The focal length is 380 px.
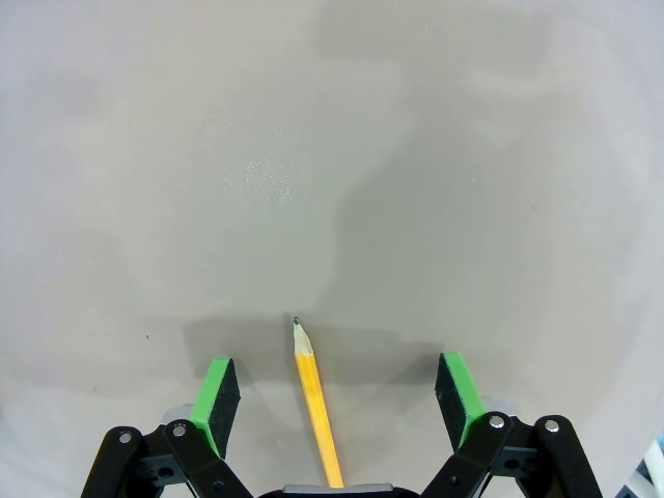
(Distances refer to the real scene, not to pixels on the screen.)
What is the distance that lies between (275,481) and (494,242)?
17.2 cm

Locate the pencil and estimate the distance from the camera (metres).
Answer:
[314, 405], 0.155 metres

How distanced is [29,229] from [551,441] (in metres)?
0.211

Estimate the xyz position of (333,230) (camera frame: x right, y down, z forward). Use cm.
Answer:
(0.0, -1.0, 13.1)

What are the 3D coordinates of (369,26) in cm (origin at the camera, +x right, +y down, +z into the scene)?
(1.2, -7.4, 10.4)

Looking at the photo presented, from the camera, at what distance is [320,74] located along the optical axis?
0.110 m

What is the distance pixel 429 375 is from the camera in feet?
0.509

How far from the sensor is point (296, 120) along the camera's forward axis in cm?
11.6

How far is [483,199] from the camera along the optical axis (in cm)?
12.5

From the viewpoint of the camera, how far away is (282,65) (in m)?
0.109

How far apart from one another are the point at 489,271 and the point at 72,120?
0.172 metres

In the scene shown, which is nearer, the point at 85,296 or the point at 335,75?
the point at 335,75

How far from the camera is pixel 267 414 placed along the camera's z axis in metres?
0.166

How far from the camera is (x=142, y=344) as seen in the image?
0.499 feet

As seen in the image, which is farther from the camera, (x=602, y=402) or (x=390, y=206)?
(x=602, y=402)

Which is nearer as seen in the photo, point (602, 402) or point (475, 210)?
point (475, 210)

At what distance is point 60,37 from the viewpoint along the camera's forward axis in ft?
0.329

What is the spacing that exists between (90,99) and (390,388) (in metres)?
0.171
